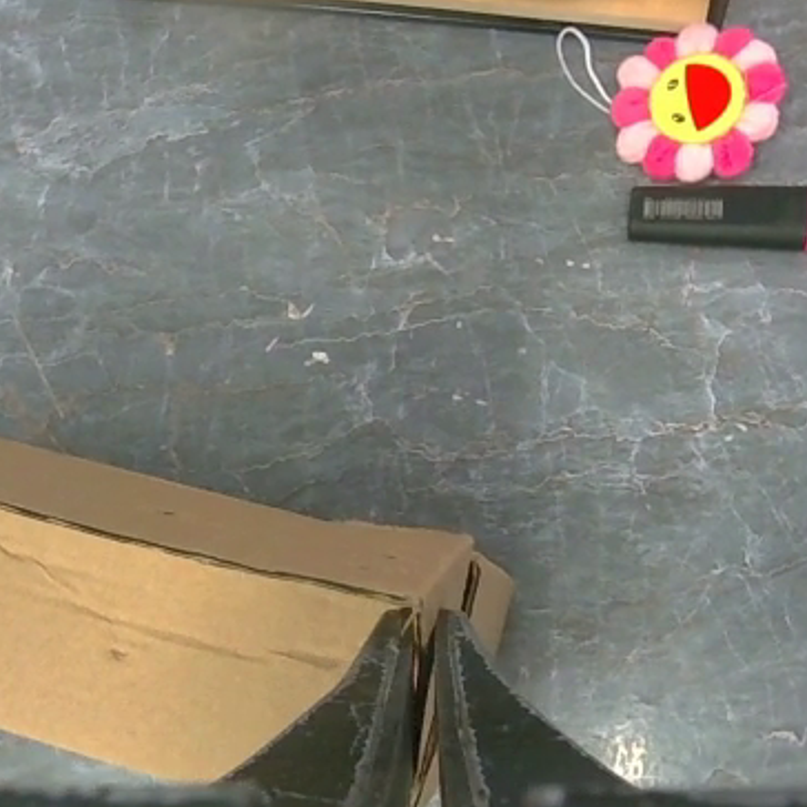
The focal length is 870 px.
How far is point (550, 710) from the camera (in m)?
0.348
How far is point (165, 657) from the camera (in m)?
0.182
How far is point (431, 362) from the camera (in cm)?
37.8
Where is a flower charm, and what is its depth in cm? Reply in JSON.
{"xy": [699, 80], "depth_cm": 36.5}
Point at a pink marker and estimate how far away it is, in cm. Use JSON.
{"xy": [761, 216], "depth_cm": 35.6}
